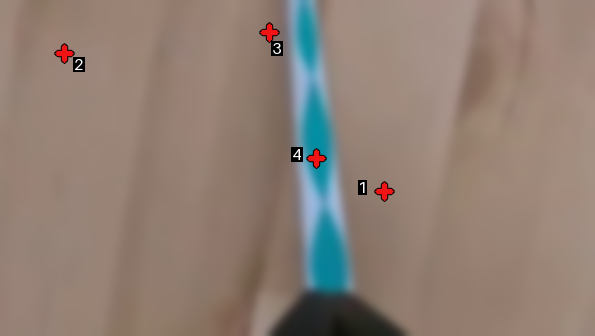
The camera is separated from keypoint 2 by 17.9 centimetres.
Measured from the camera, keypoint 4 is 16.0 centimetres away.
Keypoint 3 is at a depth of 17.1 centimetres.
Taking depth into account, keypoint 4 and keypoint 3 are 4.1 centimetres apart.
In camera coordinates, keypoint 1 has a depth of 16.5 centimetres.
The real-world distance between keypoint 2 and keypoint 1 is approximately 10.7 centimetres.
